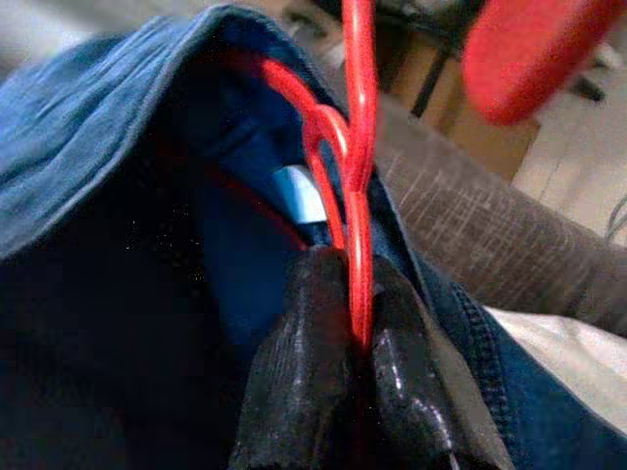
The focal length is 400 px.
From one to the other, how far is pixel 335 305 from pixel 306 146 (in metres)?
0.051

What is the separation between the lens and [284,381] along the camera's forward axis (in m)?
0.057

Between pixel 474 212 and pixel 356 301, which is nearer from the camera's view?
pixel 356 301

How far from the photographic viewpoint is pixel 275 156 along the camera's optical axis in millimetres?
128

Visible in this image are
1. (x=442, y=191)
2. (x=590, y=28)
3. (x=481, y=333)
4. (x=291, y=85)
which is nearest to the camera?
(x=590, y=28)

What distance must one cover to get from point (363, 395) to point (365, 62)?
0.055 meters

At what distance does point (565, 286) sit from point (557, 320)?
67 millimetres

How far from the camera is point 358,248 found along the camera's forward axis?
0.069 metres

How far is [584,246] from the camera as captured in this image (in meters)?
0.403

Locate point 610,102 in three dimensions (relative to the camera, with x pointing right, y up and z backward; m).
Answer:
(0.679, 0.297, -0.894)

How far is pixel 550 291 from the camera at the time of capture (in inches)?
15.62

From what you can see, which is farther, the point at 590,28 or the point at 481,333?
the point at 481,333

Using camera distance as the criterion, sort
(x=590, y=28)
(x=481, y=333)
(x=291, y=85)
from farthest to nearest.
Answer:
(x=481, y=333)
(x=291, y=85)
(x=590, y=28)

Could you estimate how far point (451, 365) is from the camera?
0.062m

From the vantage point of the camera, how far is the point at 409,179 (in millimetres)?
369

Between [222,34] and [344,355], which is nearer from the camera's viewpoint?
[344,355]

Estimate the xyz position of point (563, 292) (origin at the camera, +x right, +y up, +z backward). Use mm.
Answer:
(253, -60, -396)

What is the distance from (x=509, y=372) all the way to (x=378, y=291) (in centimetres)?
7.6

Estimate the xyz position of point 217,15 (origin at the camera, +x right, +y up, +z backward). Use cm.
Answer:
(-2.3, 5.3, -9.5)

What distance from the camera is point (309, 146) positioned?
0.329ft

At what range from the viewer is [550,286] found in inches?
15.57

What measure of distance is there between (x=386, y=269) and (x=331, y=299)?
16 mm

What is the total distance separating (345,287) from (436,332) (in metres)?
0.017
